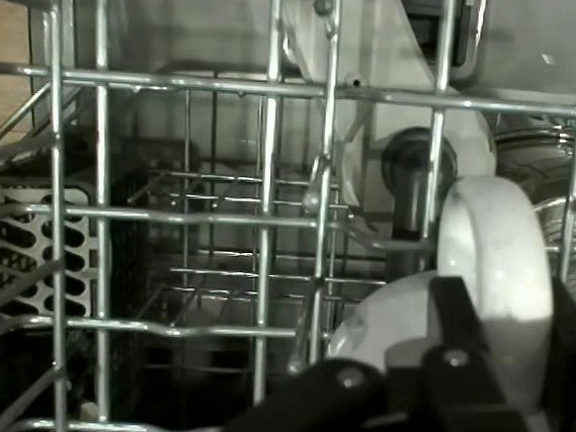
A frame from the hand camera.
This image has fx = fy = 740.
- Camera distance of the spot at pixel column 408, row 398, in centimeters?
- Approximately 12.3 cm.
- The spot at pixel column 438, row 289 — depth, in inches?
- Approximately 6.3 in.
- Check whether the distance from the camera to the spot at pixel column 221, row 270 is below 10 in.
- No.
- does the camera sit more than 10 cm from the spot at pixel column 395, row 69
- Yes.
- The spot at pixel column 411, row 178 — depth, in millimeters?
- Approximately 255 mm.
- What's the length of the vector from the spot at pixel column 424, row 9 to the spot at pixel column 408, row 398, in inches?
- Approximately 21.6 in.
